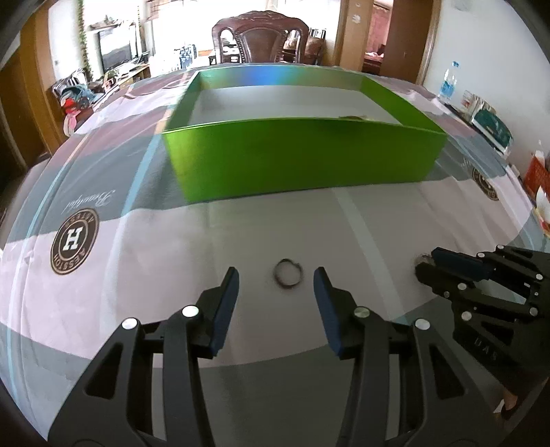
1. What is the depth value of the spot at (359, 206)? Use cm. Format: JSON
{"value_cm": 18.5}
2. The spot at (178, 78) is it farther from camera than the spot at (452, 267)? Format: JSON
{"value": true}
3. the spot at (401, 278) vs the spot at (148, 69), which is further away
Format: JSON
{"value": "spot at (148, 69)"}
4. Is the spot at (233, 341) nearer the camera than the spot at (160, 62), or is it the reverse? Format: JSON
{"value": "spot at (233, 341)"}
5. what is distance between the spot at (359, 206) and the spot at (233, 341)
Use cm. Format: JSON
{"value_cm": 15.3}
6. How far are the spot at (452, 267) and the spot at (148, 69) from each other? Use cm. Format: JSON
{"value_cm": 523.1}
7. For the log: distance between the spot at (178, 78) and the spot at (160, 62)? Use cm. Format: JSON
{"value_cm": 451.6}
